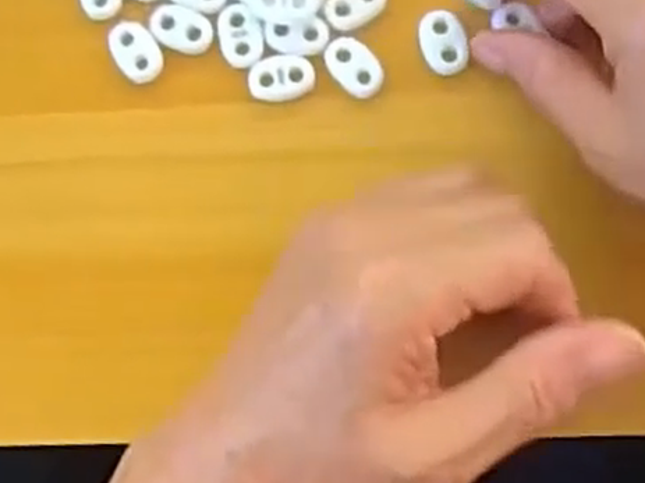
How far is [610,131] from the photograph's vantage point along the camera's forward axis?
286mm

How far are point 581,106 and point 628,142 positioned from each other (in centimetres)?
2.1

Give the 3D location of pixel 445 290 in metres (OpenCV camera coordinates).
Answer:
(0.032, 0.012, 0.264)

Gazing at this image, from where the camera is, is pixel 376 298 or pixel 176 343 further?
pixel 176 343

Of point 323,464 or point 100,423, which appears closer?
point 323,464

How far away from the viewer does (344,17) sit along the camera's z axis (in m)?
0.337

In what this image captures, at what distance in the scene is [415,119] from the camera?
339 millimetres

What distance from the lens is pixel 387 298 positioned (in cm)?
26.1

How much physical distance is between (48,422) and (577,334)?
191 millimetres

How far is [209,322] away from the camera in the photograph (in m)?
0.357

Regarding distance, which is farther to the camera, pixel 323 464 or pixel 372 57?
pixel 372 57

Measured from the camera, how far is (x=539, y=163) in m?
0.344

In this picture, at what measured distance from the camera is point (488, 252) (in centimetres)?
27.0

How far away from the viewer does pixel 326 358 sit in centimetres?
26.9

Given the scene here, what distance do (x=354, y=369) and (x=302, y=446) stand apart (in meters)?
0.027

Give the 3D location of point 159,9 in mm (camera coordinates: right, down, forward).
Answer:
(-57, -81, 337)

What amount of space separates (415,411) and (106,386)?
0.452ft

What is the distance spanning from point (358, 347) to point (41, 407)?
0.480 ft

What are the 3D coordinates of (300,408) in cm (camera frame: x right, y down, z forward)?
(-0.6, 4.5, 27.4)

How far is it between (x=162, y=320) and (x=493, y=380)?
0.137 metres

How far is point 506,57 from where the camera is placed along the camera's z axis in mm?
322
